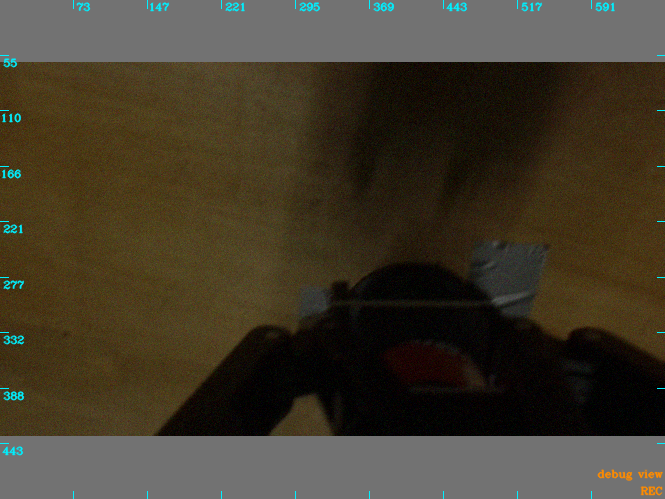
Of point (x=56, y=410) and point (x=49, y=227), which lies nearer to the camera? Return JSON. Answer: {"value": "point (x=49, y=227)"}
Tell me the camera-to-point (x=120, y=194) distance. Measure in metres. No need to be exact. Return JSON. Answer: {"value_m": 0.26}
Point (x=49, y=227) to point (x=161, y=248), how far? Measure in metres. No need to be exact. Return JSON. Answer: {"value_m": 0.08}
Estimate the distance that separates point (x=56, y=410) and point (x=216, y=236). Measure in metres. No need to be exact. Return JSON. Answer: {"value_m": 0.25}
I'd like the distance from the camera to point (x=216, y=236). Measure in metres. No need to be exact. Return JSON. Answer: {"value_m": 0.27}
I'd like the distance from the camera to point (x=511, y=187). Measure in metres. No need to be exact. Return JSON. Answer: {"value_m": 0.24}
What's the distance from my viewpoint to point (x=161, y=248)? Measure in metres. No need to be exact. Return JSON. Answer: {"value_m": 0.28}
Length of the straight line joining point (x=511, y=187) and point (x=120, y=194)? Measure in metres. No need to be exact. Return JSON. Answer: {"value_m": 0.26}
